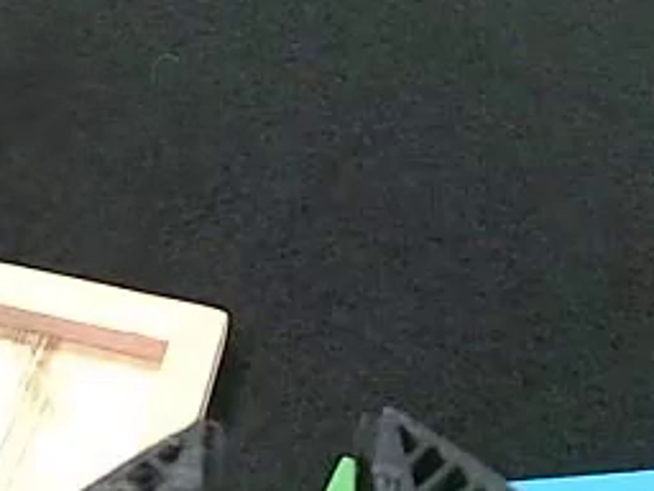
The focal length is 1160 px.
How far do you reckon the spot at pixel [297, 466] is from the spot at pixel [381, 338], in centimeters?
3.7cm
How far do you reckon the spot at pixel [335, 42] is from the spot at pixel [113, 111], in centimeters?
6.4cm
How far do you reckon the spot at pixel [19, 134] is from the spot at pixel [481, 129], in centimeters?
11.3cm
Find the distance between the spot at pixel [297, 466] and the camera. (in centimeters)
22.2cm
